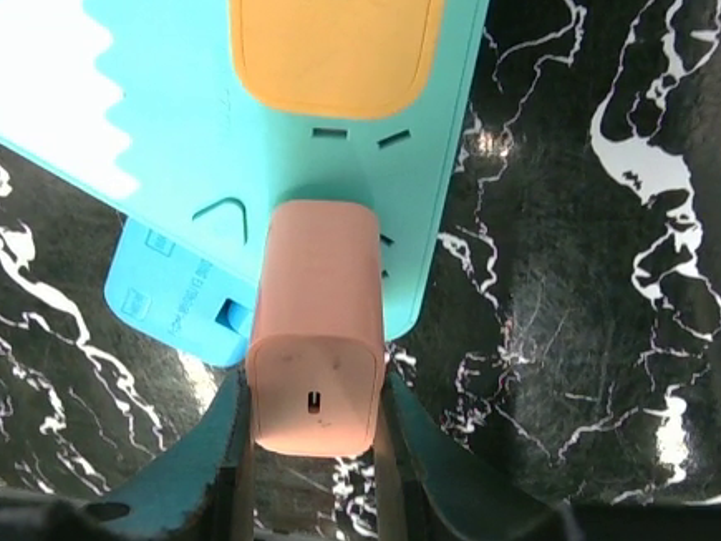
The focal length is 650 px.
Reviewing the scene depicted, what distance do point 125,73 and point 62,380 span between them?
213 millimetres

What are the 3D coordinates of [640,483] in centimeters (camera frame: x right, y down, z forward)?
(11.2, 8.6, 26.1)

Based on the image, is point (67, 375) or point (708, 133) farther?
point (67, 375)

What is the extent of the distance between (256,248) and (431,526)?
107 millimetres

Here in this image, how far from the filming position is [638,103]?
0.163m

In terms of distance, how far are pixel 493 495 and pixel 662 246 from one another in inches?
5.27

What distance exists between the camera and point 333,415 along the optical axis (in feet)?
0.438

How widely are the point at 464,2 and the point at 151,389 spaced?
0.226 metres

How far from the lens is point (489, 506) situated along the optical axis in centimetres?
7.3

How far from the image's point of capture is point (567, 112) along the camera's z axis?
0.168m

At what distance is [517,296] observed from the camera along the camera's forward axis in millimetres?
210

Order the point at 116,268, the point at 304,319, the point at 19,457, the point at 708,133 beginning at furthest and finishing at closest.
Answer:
the point at 19,457 > the point at 116,268 > the point at 708,133 > the point at 304,319

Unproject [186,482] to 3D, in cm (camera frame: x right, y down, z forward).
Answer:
(-2.3, 2.7, 8.2)

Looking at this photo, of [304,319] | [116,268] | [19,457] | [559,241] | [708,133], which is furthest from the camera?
[19,457]

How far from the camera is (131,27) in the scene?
0.127 meters

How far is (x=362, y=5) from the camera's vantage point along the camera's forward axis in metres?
0.082

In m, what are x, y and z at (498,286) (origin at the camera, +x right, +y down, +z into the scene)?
(0.044, 0.005, 0.209)

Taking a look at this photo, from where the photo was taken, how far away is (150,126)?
0.142 m

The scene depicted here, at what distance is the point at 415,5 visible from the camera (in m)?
0.082

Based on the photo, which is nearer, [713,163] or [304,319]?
[304,319]

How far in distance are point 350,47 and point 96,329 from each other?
0.220m

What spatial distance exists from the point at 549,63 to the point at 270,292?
8.9cm
